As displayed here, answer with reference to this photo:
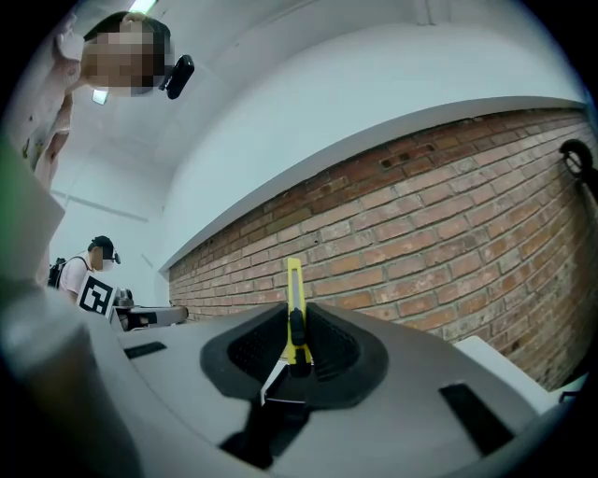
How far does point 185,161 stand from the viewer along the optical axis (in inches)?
58.63

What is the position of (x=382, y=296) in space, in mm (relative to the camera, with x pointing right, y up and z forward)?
(246, -178, 363)

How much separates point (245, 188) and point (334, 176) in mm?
372

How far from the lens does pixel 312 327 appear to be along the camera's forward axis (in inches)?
3.81

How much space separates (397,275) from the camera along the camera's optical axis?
0.355 metres

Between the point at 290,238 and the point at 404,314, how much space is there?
47.3cm

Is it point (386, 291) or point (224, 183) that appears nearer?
point (386, 291)

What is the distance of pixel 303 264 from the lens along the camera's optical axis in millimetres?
515

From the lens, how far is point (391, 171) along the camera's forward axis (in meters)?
0.417

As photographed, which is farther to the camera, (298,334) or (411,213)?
(411,213)

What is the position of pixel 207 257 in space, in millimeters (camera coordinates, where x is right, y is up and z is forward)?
(-645, -147, 882)

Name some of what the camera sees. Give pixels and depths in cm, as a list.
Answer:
- knife (294,302): 11.2 cm

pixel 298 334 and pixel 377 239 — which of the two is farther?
pixel 377 239

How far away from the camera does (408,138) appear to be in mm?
393

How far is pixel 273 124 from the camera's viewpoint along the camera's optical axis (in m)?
0.584

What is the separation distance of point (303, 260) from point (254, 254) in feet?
0.869

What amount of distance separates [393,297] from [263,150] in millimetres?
747

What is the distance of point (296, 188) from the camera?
60.5 centimetres
